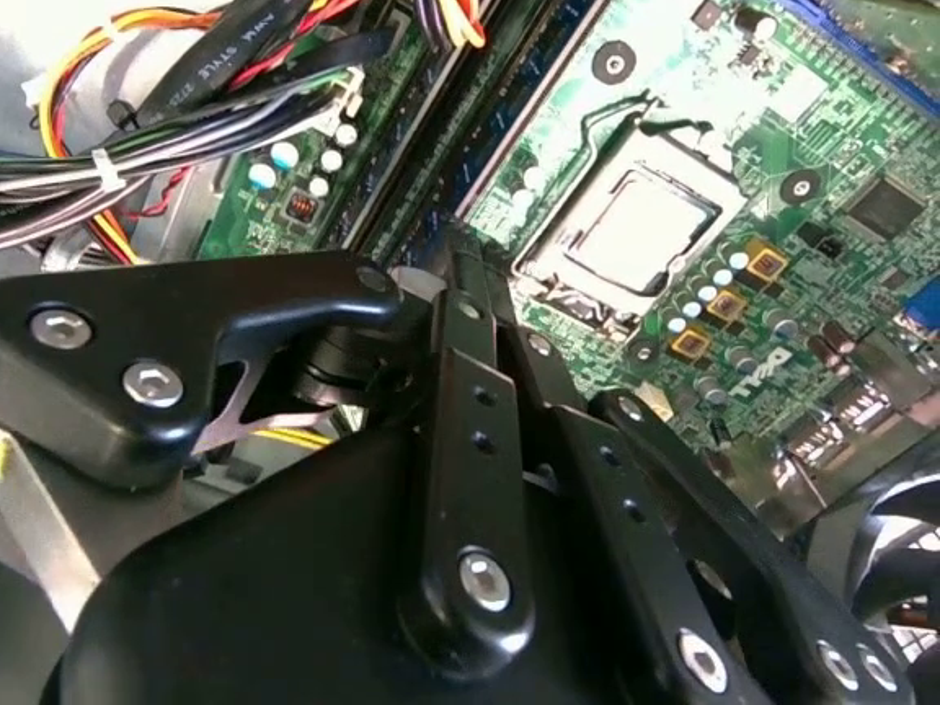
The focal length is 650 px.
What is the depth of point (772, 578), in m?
0.088
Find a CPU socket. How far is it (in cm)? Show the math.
Position in the image: (648, 206)
Opposite edges: (559, 305), (695, 153)
Apparent span = sqrt((695 - 559)^2 + (305 - 153)^2) = 204 px
Actual span ≈ 6.3 cm
Depth = focal length * actual span / apparent span = 650 * 6.3 / 204 = 20.1 cm
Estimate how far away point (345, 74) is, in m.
0.154
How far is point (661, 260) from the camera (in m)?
0.207
